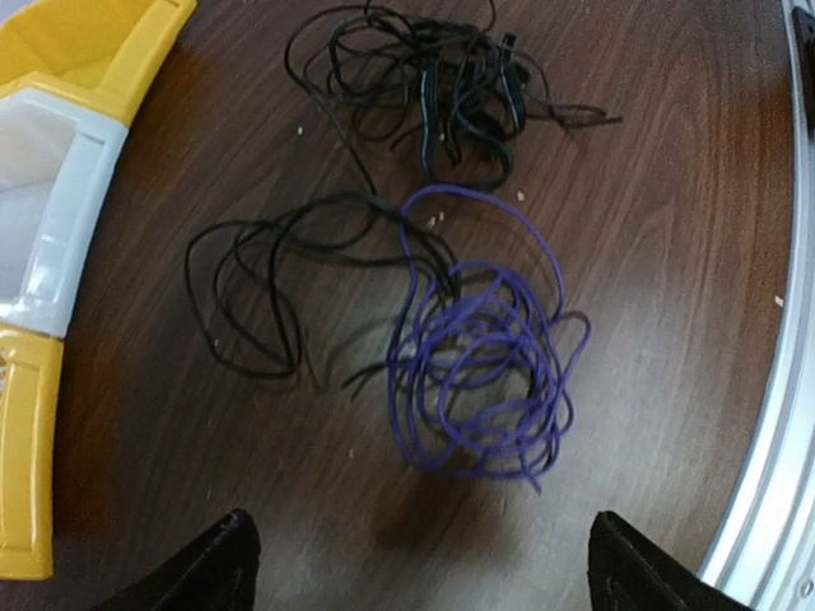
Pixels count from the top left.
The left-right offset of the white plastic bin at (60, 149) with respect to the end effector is 0.19 m left.
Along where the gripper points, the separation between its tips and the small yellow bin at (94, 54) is 0.23 m.
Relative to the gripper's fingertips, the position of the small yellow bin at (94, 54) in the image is higher.
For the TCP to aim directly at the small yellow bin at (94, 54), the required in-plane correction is 0.26 m left and 0.19 m up.
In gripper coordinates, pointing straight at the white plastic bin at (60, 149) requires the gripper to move up.
